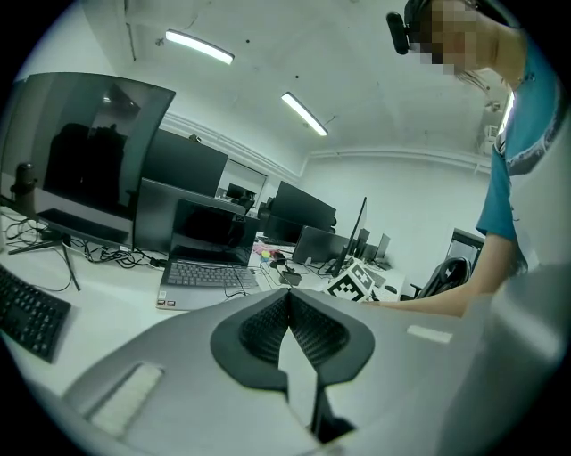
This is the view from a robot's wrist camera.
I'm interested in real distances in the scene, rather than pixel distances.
(1) Please determine how far apart the spot at (285, 124) and the spot at (226, 256) are.
Solution: 3.58 m
(2) i need the depth for the spot at (282, 188)
Solution: 0.80 m
(3) Could you check if the spot at (285, 124) is closer to the camera than 2 m? True or false?
Solution: false
